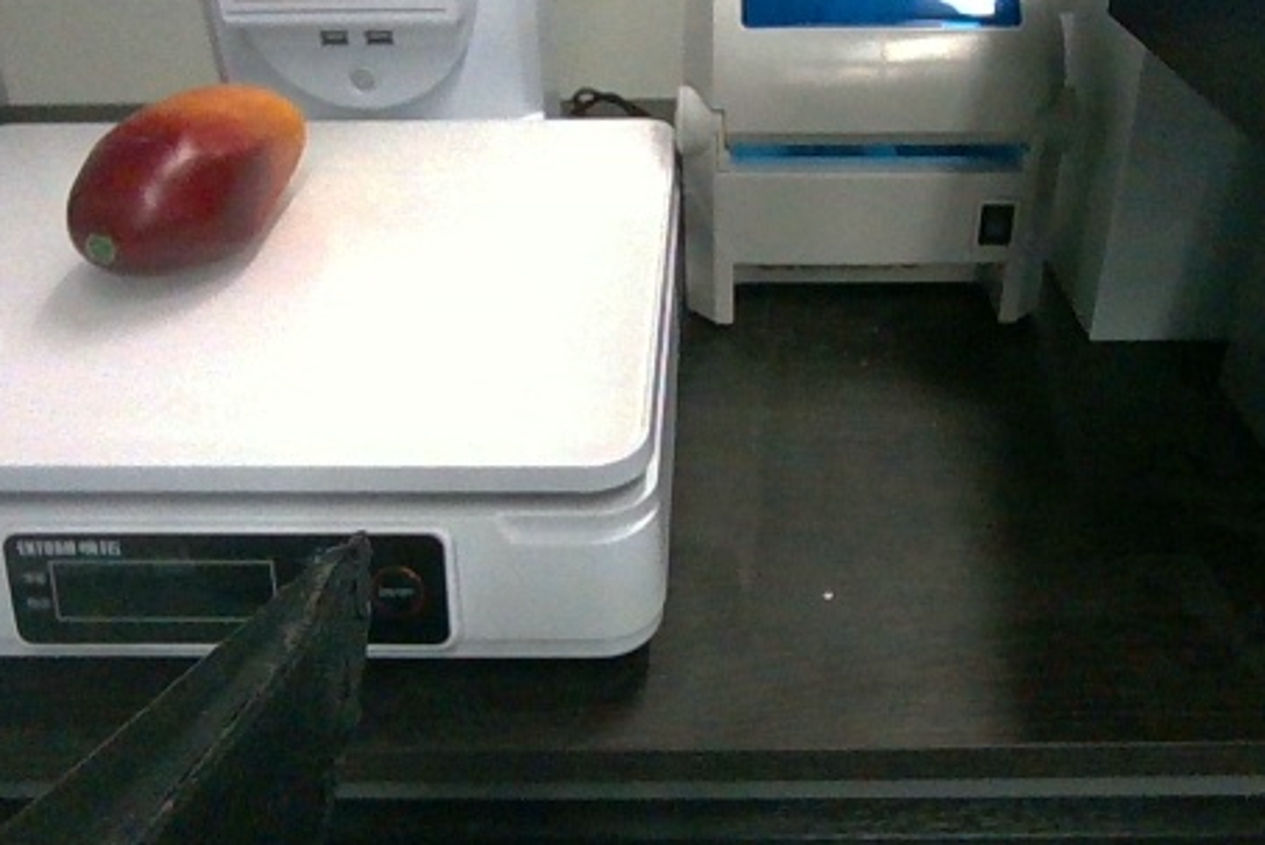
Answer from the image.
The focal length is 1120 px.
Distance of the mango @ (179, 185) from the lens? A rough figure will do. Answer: 15 in
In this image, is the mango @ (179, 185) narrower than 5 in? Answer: Yes
